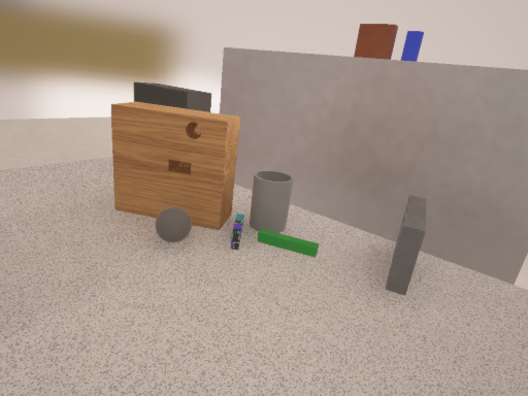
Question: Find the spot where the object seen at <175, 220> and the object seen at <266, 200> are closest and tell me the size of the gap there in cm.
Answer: 11

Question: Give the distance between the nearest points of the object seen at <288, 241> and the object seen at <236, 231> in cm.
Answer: 3

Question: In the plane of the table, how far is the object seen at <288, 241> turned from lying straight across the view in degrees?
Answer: 20

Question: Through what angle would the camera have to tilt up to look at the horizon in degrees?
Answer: 20

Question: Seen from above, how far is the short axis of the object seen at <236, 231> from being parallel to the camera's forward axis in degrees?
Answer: 89

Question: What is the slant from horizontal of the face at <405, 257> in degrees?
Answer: 90

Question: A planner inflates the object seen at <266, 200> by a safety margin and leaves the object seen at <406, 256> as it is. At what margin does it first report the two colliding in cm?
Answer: 18

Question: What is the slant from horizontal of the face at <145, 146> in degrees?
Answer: 90

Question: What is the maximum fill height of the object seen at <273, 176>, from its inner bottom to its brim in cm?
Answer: 9

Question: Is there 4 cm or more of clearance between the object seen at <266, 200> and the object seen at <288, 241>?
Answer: Nope.

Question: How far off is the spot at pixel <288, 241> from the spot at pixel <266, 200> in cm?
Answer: 8

